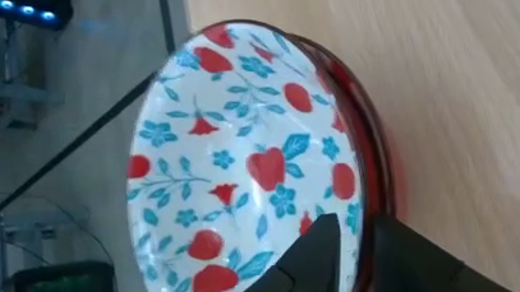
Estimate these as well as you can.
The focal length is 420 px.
Left or right: where is the flowered bowl at (244, 166) relative to the jaws? Answer in a sentence. To grasp the flowered bowl at (244, 166), the jaws have to slide left.
How much approach distance remains between the fingertips and the flowered bowl at (244, 166)? Roughly is fine. Answer in a sentence. The gripper's remaining advance to be level with the flowered bowl at (244, 166) is 53 mm.
